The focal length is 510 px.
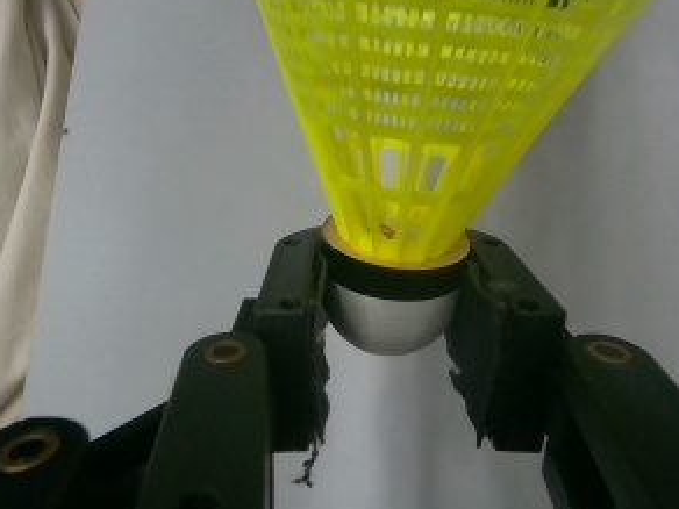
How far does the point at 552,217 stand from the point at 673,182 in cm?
4.5

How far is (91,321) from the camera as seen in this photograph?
17.9 cm

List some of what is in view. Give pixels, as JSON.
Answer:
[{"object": "mesh skirt", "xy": [449, 87]}]

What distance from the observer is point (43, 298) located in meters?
0.181

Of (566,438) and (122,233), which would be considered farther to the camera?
(122,233)

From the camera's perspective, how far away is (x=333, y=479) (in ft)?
0.547

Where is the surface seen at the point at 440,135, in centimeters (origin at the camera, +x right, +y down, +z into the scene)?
(1.3, -1.5, 6.5)

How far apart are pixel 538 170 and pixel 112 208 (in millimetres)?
155

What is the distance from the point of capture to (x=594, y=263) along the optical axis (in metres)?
0.174

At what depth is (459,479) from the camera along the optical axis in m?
0.165

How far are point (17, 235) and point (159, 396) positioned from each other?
3.89 inches

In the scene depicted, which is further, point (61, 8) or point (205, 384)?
point (61, 8)

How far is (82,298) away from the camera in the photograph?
18.0 cm

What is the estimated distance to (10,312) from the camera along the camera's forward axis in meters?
0.206

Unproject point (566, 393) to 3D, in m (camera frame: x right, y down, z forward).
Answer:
(0.031, 0.019, 0.068)

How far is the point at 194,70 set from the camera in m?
0.193
